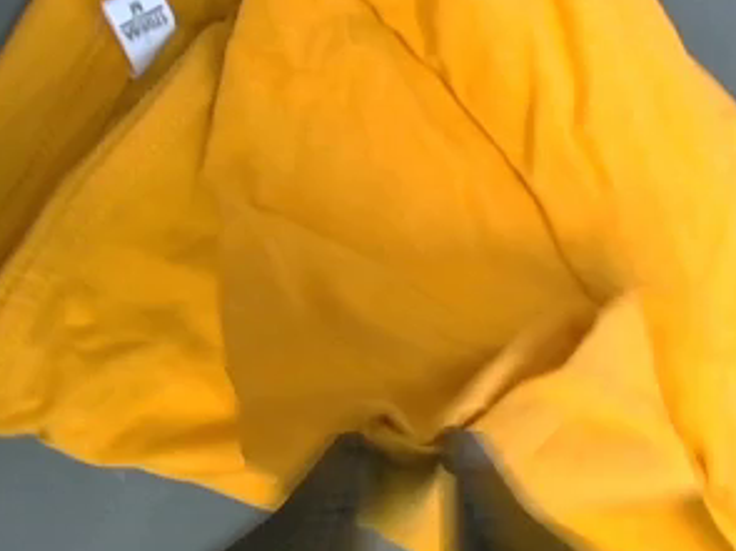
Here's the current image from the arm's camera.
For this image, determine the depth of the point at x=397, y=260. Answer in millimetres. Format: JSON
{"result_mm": 242}
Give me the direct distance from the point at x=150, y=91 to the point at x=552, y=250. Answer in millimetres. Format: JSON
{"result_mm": 120}
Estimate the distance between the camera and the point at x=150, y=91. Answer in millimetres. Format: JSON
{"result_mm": 214}
